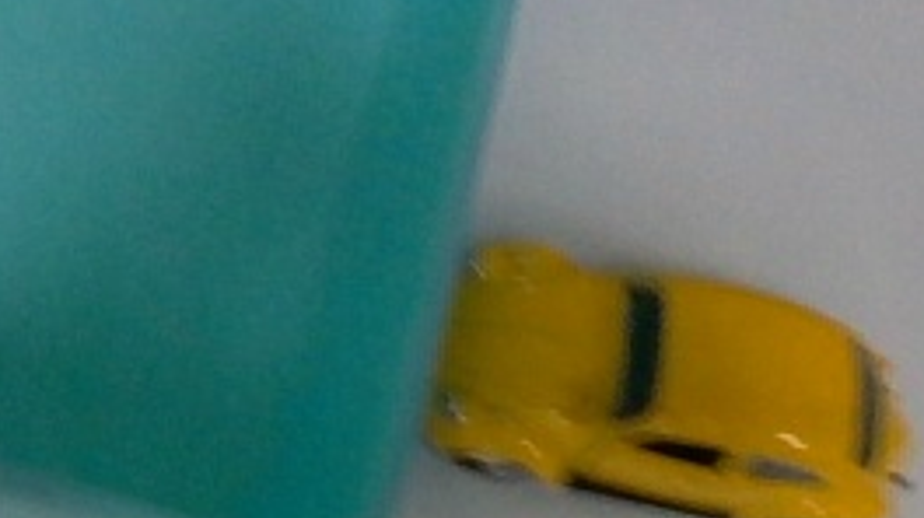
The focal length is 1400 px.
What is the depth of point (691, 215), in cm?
34.9
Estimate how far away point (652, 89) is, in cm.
36.7
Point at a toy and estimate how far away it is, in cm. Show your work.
Pixel: (673, 393)
Opposite edges: (655, 502), (702, 280)
Size in the image = √((702 - 655)² + (502 - 280)²) = 227 px
Actual size ≈ 4.6 cm
Depth = focal length · actual size / size in the image = 1400 · 4.6 / 227 = 28.4 cm
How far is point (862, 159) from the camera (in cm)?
37.4
